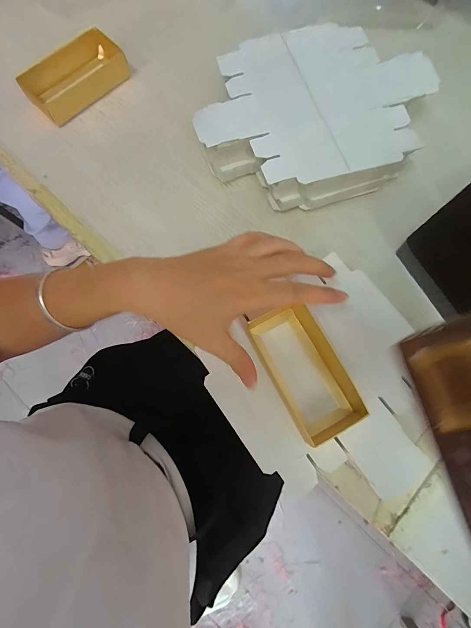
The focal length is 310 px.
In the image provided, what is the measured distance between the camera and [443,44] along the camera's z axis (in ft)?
1.381

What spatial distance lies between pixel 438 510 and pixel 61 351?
3.393 ft

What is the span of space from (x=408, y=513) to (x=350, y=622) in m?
0.883

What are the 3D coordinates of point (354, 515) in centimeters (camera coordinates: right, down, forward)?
(34.4, 57.9, 90.5)

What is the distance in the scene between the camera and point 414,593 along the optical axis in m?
0.855

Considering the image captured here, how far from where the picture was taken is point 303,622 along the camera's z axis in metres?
0.846

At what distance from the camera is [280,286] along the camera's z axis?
0.233 metres

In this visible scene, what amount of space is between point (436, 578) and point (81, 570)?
283mm

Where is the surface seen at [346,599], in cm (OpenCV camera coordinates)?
(30.7, 78.7, 86.5)

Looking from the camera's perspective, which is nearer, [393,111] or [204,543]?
[393,111]

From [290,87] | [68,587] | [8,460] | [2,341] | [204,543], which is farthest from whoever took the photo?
[204,543]

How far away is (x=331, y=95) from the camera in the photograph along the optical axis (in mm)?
324

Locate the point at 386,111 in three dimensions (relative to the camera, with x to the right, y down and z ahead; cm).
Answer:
(15.8, -21.2, 32.9)

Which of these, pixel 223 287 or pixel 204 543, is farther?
pixel 204 543

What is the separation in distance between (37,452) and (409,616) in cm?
111.4

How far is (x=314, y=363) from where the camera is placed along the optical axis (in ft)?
0.984

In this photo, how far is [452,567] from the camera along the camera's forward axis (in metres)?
0.269

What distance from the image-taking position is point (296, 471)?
27.2 centimetres

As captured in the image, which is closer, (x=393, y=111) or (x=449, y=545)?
(x=449, y=545)

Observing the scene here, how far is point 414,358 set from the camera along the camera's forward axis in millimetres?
172

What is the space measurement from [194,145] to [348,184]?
18.0 cm

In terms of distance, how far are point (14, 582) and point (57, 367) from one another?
95.9cm

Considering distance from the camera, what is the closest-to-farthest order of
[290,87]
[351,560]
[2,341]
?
1. [2,341]
2. [290,87]
3. [351,560]
